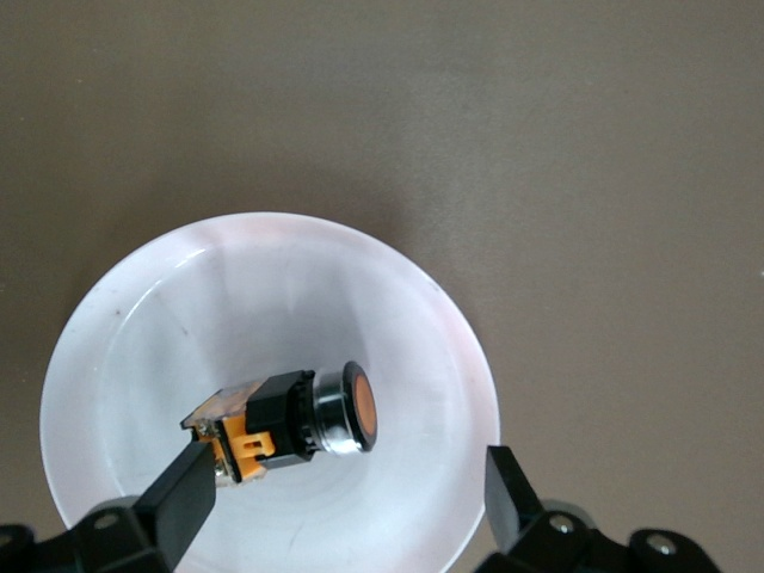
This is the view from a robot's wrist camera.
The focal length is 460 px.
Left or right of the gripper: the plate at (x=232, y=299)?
The answer is left.
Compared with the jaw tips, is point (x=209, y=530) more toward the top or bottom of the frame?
Point (x=209, y=530) is closer to the bottom edge than the jaw tips.
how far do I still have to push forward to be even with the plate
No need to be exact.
Approx. 4 centimeters.
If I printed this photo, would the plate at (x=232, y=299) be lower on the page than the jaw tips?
No.
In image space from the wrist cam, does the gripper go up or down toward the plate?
That's a move up.
